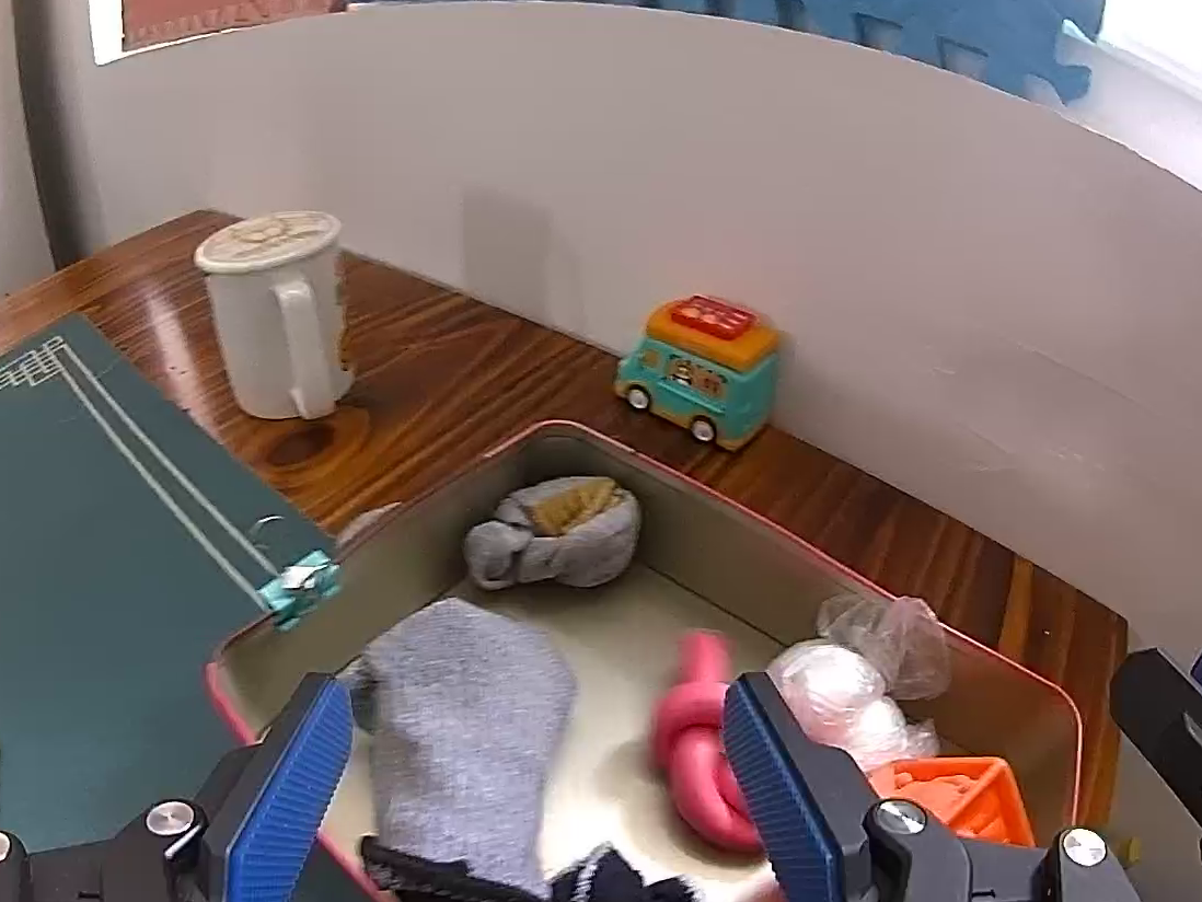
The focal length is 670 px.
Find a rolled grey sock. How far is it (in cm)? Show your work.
Pixel: (555, 546)
Edges: (466, 534), (639, 530)
Apparent size = √((639 - 466)² + (534 - 530)²) = 173 px
Actual size ≈ 6.7 cm
Depth = focal length · actual size / apparent size = 670 · 6.7 / 173 = 25.9 cm
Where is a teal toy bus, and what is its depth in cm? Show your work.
Pixel: (697, 371)
Edges: (642, 334), (773, 400)
Apparent size = √((773 - 642)² + (400 - 334)²) = 147 px
Actual size ≈ 8.2 cm
Depth = focal length · actual size / apparent size = 670 · 8.2 / 147 = 37.4 cm
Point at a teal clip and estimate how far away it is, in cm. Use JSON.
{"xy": [303, 585], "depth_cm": 20.0}
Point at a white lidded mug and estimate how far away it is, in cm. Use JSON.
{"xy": [276, 316], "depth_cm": 32.2}
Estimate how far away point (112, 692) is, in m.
0.231
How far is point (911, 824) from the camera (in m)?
0.068
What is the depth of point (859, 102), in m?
0.248
